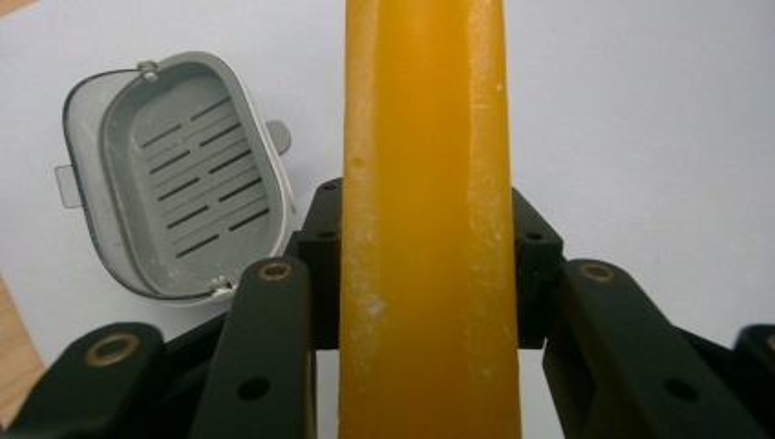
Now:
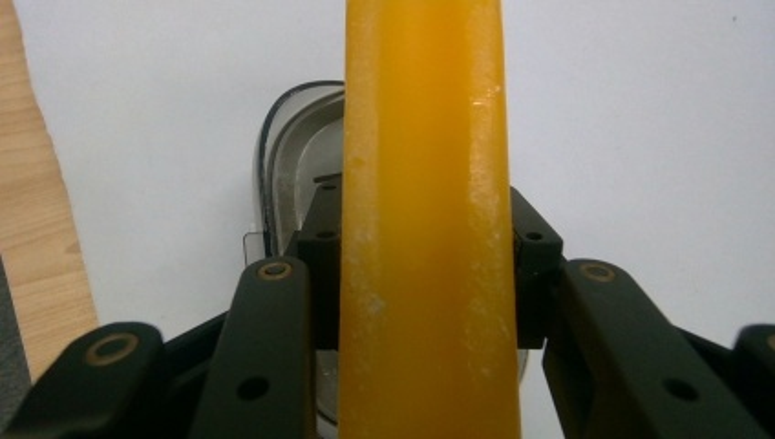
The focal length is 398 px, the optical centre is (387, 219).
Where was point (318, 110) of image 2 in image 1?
[127, 95]
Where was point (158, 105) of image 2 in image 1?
[33, 134]
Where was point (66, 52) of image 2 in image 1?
out of view
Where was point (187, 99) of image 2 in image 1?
[55, 124]
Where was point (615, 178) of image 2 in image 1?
hidden
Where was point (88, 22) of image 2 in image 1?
out of view
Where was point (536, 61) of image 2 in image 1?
[318, 31]
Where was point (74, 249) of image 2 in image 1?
out of view
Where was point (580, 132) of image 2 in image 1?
hidden
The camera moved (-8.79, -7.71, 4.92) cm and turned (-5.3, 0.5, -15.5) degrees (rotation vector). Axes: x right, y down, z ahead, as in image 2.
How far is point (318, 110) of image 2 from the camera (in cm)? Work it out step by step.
Same point in image 1: (127, 95)
Lens distortion: small
Corrected for the turn = (127, 95) rotated by (5.3, -0.5, 15.5) degrees = (161, -17)
Parallax in x = 161 - 318 = -157 px
Pixels from centre = 161 - 387 = -226 px
Depth = (focal length * move right - pixels from centre * move ahead) / parallax = (398 * (-8.79) - (-226) * 4.92) / (-157) = (-3498.42 - (-1111.92)) / (-157) = -2386.5 / (-157) = 15.2 cm
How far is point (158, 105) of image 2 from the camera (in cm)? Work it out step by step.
Same point in image 1: (33, 134)
Lens distortion: small
Corrected for the turn = (33, 134) rotated by (5.3, -0.5, 15.5) degrees = (56, -3)
Parallax in y = -3 - 105 = -108 px
Pixels from centre = -3 - 219 = -222 px
Depth = (focal length * move down - pixels from centre * move ahead) / parallax = (398 * (-7.71) - (-222) * 4.92) / (-108) = (-3068.58 - (-1092.24)) / (-108) = -1976.34 / (-108) = 18.3 cm
